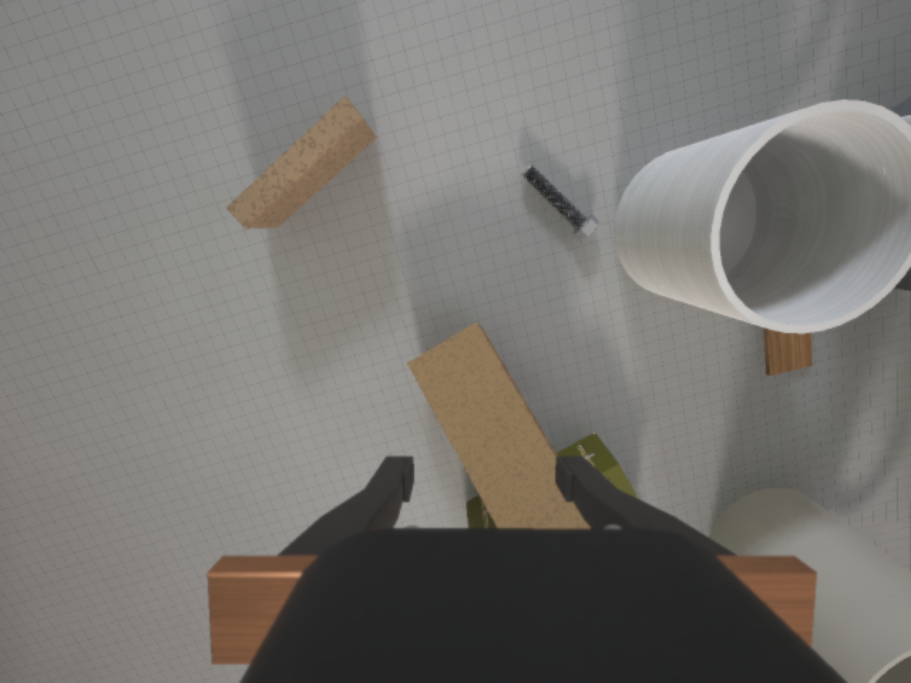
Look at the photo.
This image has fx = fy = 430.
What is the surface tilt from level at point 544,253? approximately 0°
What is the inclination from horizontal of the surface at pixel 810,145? approximately 90°
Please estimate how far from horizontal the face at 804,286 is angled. approximately 90°
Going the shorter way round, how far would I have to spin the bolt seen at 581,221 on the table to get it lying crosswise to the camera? approximately 41°
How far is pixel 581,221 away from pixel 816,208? approximately 10.1 cm
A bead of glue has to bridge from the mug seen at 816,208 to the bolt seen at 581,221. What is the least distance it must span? approximately 1.1 cm
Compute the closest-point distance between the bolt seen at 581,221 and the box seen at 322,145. approximately 7.5 cm
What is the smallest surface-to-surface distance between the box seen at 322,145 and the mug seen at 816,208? approximately 13.0 cm
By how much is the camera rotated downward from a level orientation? approximately 75°
